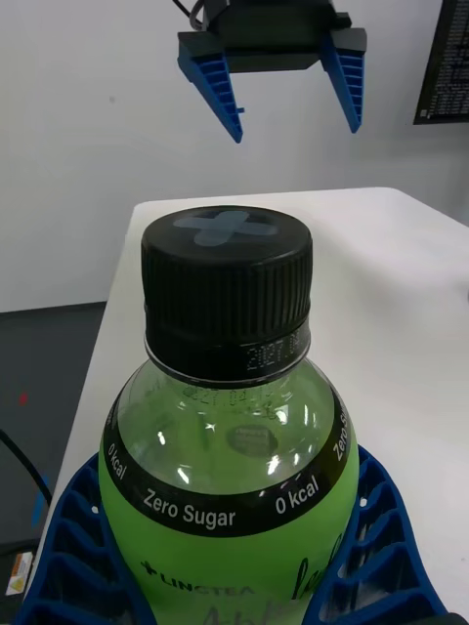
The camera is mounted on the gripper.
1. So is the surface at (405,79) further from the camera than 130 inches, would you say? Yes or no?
No.
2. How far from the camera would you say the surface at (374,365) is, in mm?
Maybe 369 millimetres.
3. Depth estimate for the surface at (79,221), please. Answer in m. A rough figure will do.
1.67 metres, roughly.
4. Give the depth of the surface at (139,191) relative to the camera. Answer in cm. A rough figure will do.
Somewhere near 165 centimetres.
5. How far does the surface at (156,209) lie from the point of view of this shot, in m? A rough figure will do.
Looks like 0.80 metres.
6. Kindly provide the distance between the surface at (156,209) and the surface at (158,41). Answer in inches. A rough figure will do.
About 38 inches apart.
